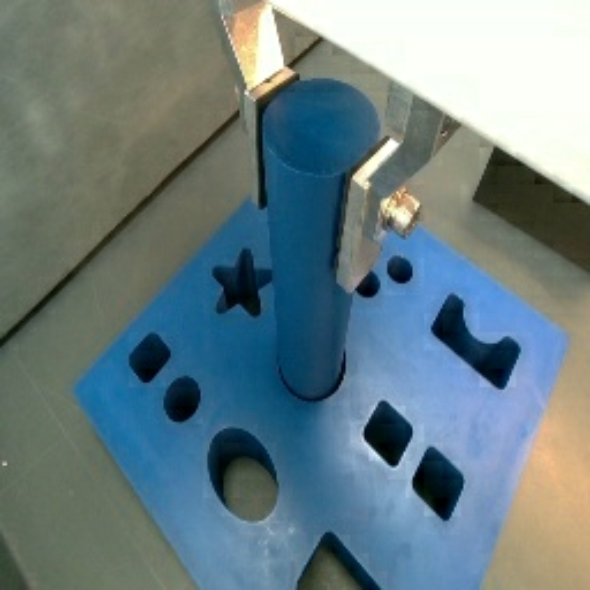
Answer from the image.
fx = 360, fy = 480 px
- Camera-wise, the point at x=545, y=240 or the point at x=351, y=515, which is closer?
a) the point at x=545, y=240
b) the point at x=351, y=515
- b
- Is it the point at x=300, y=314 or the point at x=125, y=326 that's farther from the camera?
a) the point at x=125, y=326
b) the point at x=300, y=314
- a
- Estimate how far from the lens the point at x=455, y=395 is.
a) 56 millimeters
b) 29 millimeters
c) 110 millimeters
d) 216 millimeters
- d
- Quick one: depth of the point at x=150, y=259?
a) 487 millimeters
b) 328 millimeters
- b
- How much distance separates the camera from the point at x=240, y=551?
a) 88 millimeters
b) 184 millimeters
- b
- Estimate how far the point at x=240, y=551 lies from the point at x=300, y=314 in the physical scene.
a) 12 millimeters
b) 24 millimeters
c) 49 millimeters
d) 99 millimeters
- d
